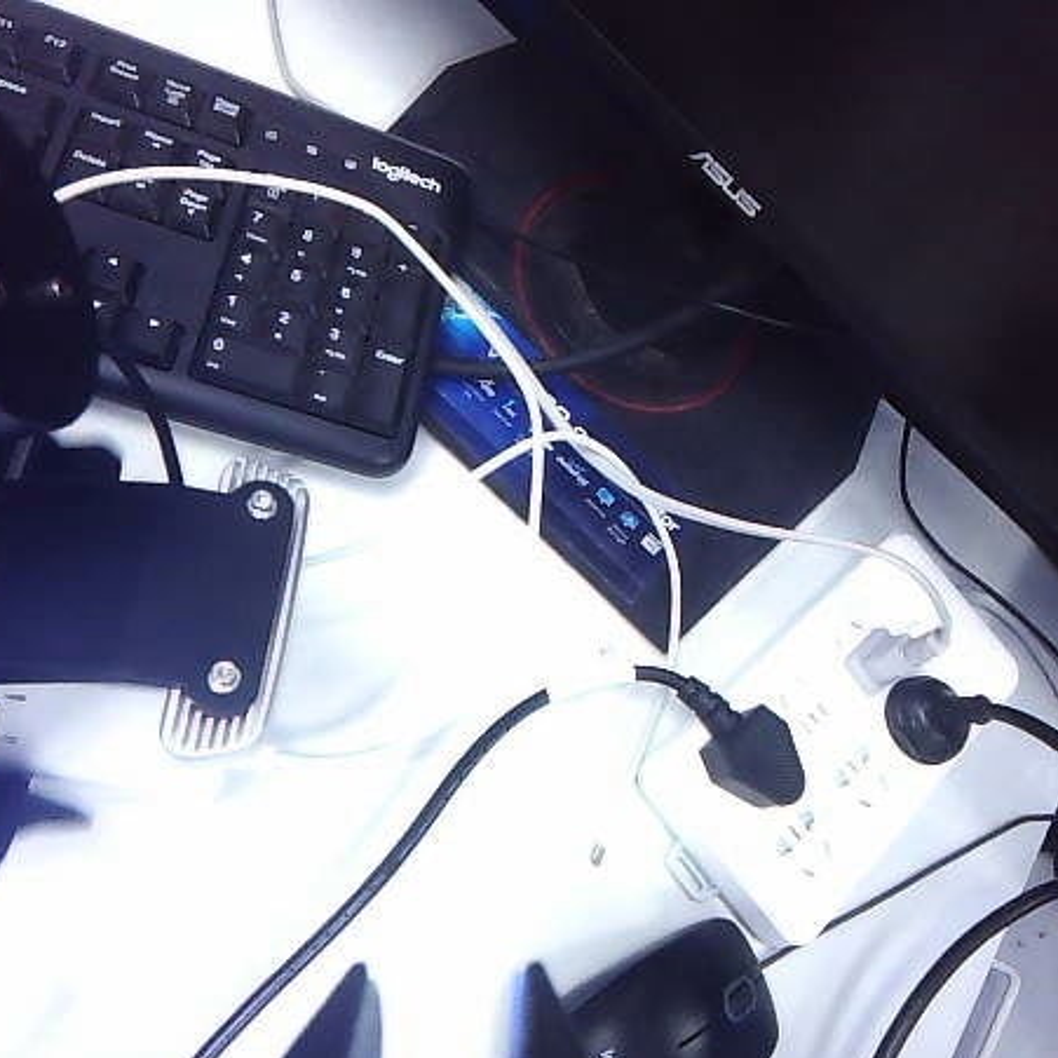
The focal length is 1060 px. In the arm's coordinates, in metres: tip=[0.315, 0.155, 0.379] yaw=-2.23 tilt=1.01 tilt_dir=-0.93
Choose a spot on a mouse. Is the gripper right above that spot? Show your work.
Mouse: pixel (662, 1033)
Going straight down, the gripper lands at: (166, 1001)
Error right in the picture ≈ 0.162 m
Error up in the picture ≈ -0.007 m
Picture right, in the arm's axes = (cos(yaw), sin(yaw)) = (cos(-2.23), sin(-2.23)) = (-0.612, -0.790)
Picture up, in the arm's axes = (-sin(yaw), cos(yaw)) = (0.790, -0.612)
Move = error right · picture right + error up · picture up = 0.162 · (-0.612, -0.790) + (-0.007) · (0.790, -0.612) = (-0.105, -0.124) m
Goal = tip + move = (0.315, 0.155) + (-0.105, -0.124) = (0.210, 0.031) m
Distance to move = √((-0.105)² + (-0.124)²) = 0.162 m
Lined up (within 0.02 m)? 0.162 ≥ 0.02, so no
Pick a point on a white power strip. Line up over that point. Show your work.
White power strip: pixel (838, 751)
Going straight down, the gripper lands at: (166, 1001)
Error right in the picture ≈ 0.244 m
Error up in the picture ≈ 0.099 m
Picture right, in the arm's axes = (cos(yaw), sin(yaw)) = (cos(-2.23), sin(-2.23)) = (-0.612, -0.790)
Picture up, in the arm's axes = (-sin(yaw), cos(yaw)) = (0.790, -0.612)
Move = error right · picture right + error up · picture up = 0.244 · (-0.612, -0.790) + 0.099 · (0.790, -0.612) = (-0.071, -0.253) m
Goal = tip + move = (0.315, 0.155) + (-0.071, -0.253) = (0.244, -0.098) m
Distance to move = √((-0.071)² + (-0.253)²) = 0.263 m
Already lined up (within 0.02 m)? 0.263 ≥ 0.02, so no
